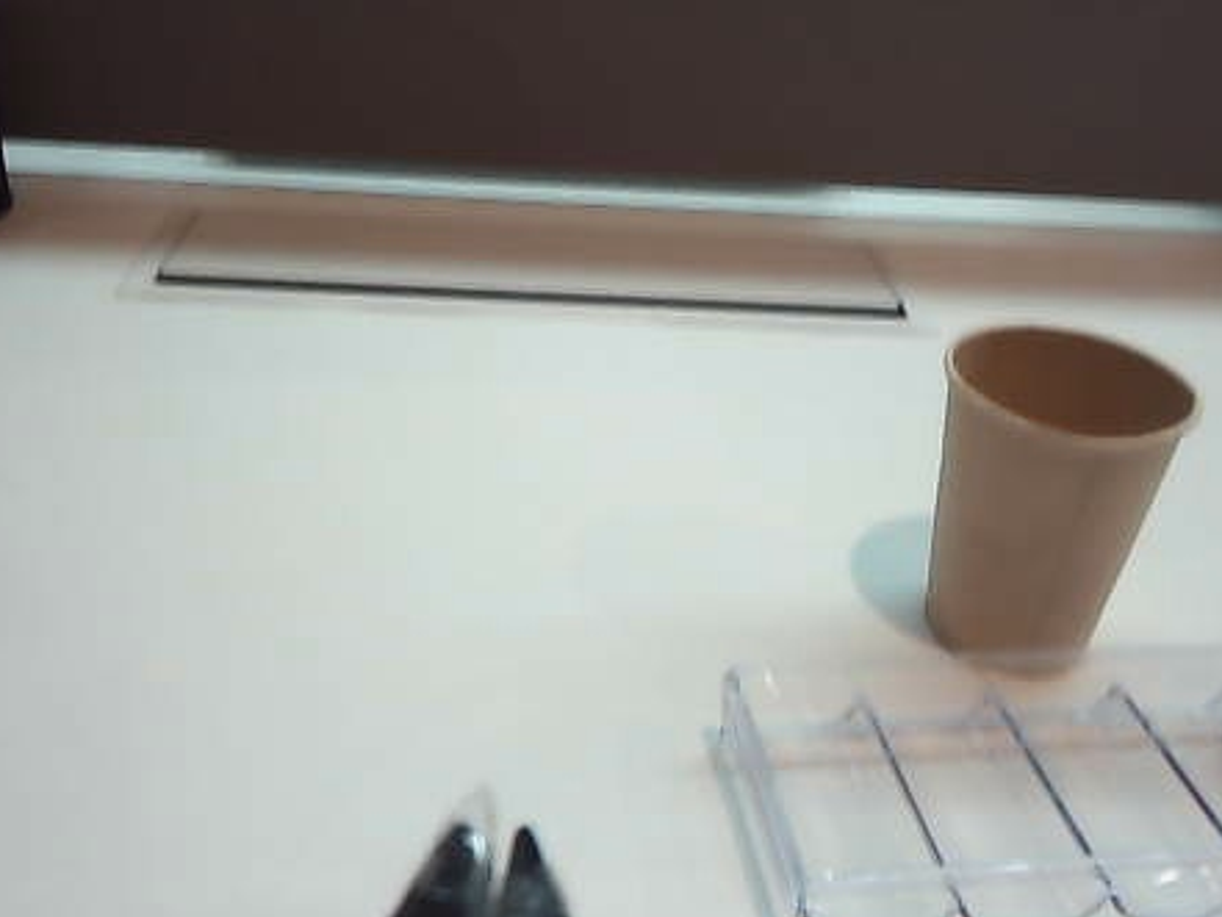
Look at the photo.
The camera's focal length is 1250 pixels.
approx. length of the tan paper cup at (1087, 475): 103 millimeters
